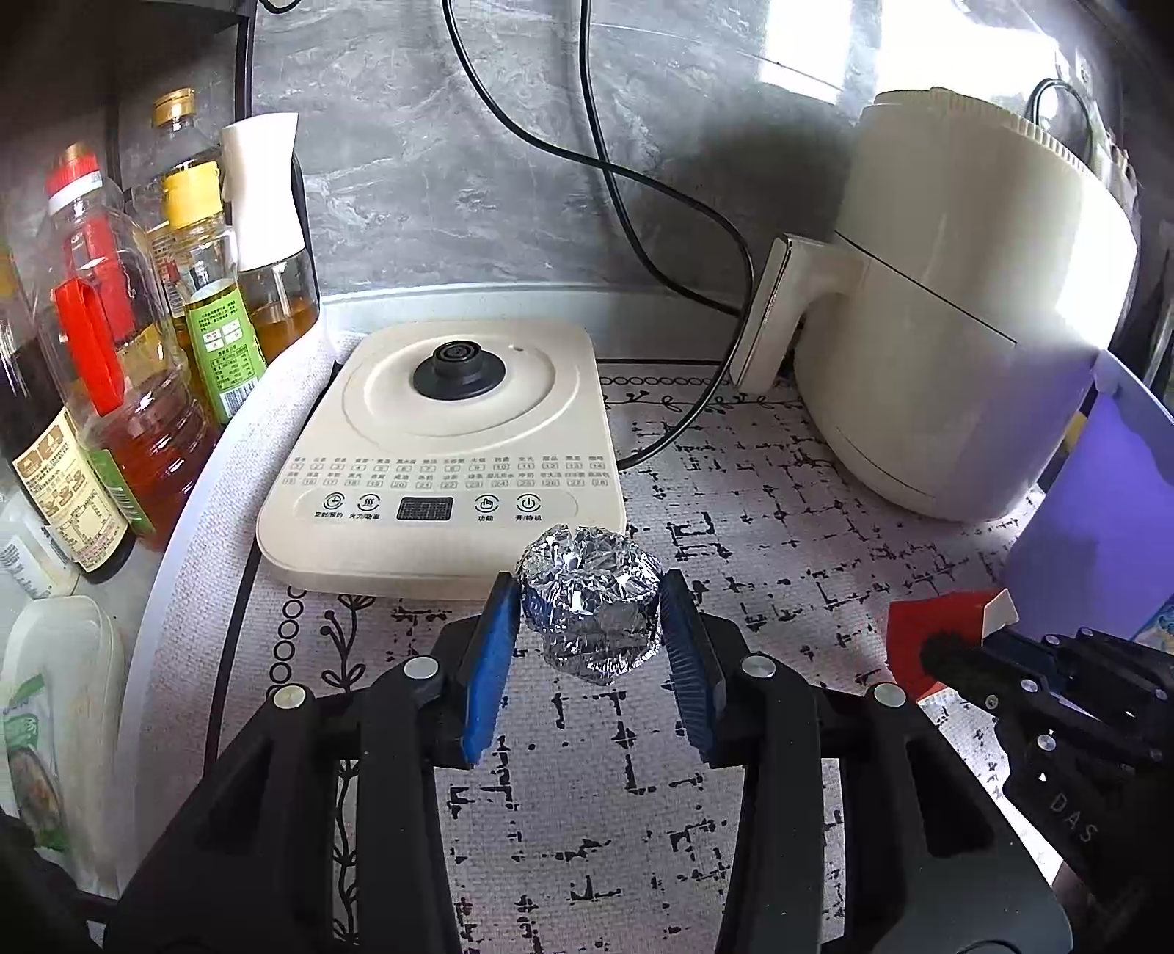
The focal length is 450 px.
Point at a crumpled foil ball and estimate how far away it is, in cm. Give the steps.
Location: (591, 610)
Edges: (524, 604), (657, 606)
Size in the image = √((657 − 524)² + (606 − 604)²) = 133 px
True size ≈ 3.4 cm
Depth = focal length × true size ÷ size in the image = 450 × 3.4 ÷ 133 = 11.5 cm
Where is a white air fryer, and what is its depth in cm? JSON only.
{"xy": [954, 331], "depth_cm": 16.7}
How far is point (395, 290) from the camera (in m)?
0.31
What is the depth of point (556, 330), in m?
0.32
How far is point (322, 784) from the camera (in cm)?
5.3
